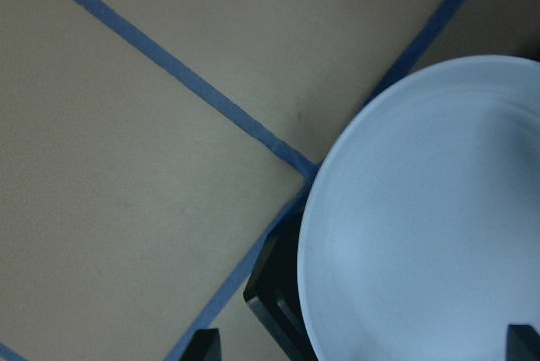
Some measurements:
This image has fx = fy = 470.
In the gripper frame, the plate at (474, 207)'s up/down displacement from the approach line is 2.5 centimetres up.
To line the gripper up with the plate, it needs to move 7.1 centimetres right.
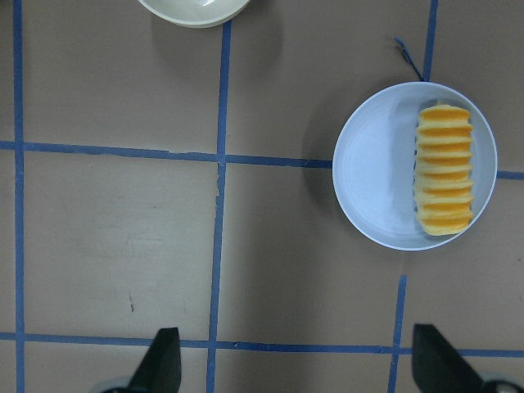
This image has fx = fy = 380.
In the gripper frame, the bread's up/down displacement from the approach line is 3.9 centimetres up.
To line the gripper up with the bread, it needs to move 19.3 centimetres right.
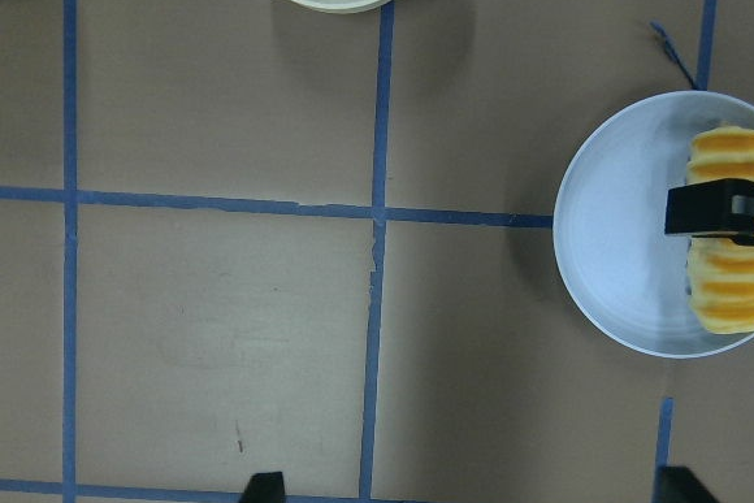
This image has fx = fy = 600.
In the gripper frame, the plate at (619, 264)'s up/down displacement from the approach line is 2.3 centimetres up.
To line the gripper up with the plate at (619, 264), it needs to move 14.4 centimetres right.
